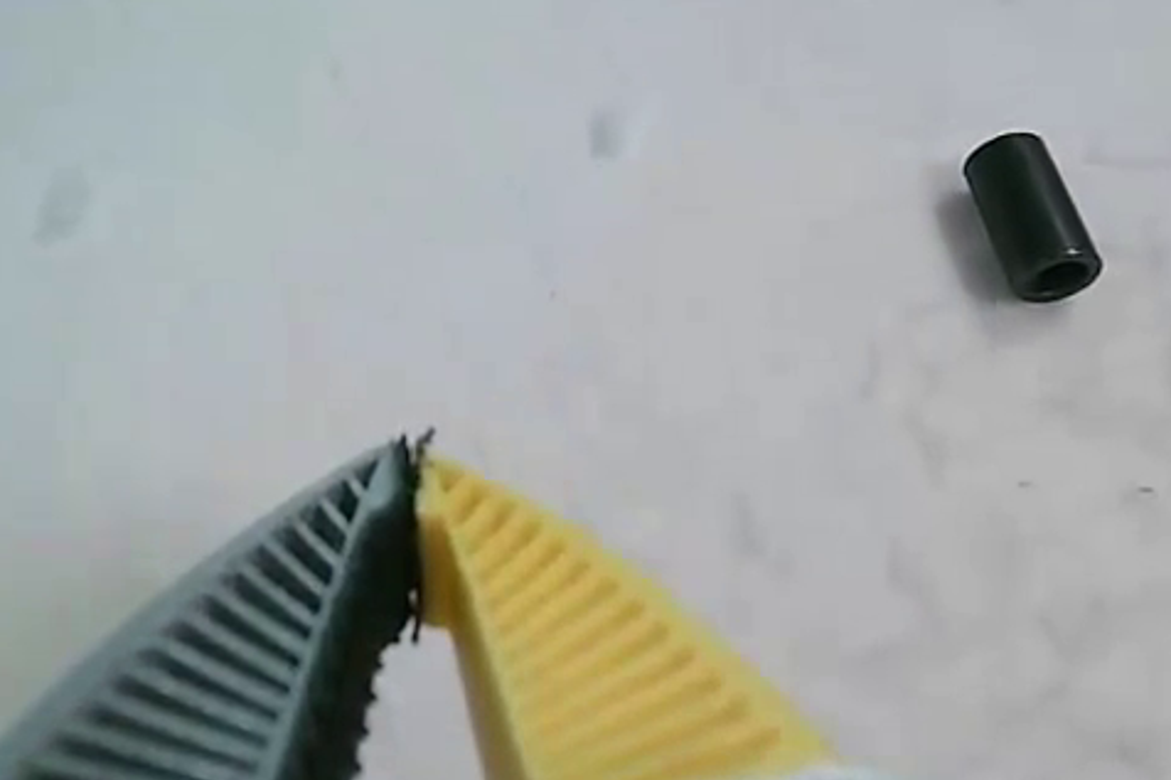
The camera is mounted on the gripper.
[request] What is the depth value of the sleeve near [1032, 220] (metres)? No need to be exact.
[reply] 0.23 m
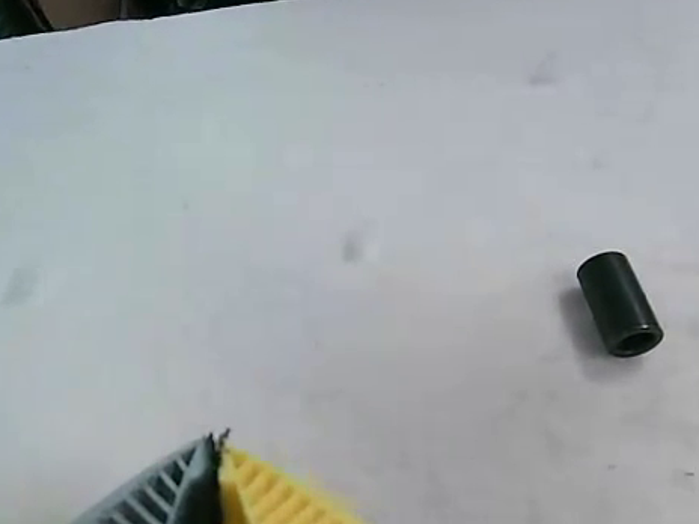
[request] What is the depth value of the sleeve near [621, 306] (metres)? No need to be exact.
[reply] 0.23 m
